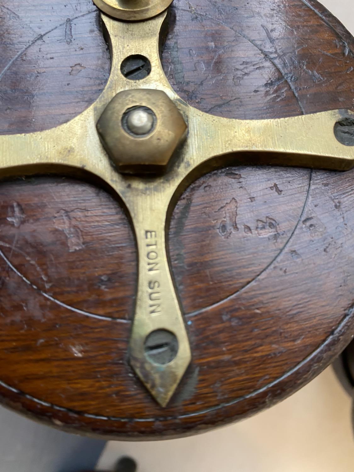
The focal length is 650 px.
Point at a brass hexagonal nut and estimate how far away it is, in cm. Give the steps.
Location: (144, 144)
Edge pixels: (119, 171), (164, 92)
Span in the image = √((164 - 119)² + (171 - 92)²) = 91 px
Actual span ≈ 1.6 cm
Distance from the camera = focal length × actual span / span in the image = 650 × 1.6 / 91 = 11.4 cm
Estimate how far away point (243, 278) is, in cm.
11.3
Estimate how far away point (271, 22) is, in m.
0.128
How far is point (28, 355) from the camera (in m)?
0.108
